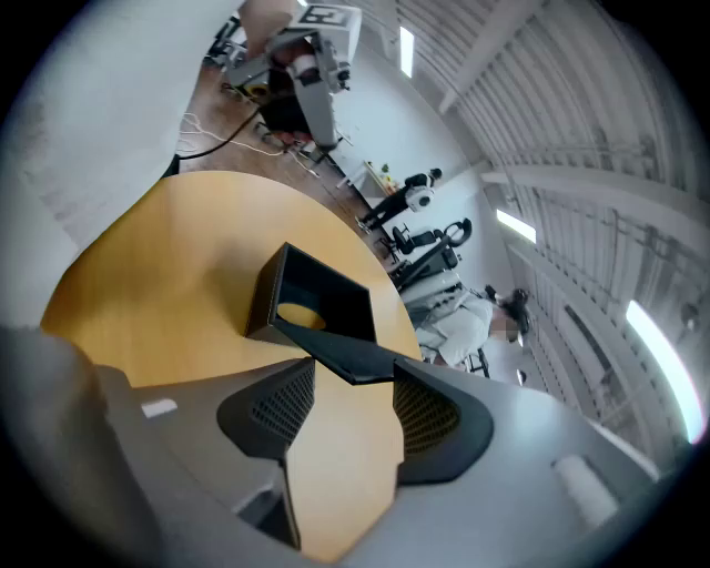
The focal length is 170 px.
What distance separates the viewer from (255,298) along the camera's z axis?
170mm

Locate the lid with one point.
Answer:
(356, 358)

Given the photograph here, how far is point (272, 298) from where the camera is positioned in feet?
0.444

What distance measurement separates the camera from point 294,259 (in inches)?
7.40

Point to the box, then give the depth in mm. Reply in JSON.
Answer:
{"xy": [323, 294], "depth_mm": 267}

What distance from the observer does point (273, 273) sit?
15.8cm

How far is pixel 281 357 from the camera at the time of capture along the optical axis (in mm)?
182

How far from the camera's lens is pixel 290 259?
0.611 ft

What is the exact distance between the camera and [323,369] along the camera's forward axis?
214 mm

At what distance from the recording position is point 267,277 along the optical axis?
164mm

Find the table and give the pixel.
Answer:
(166, 290)
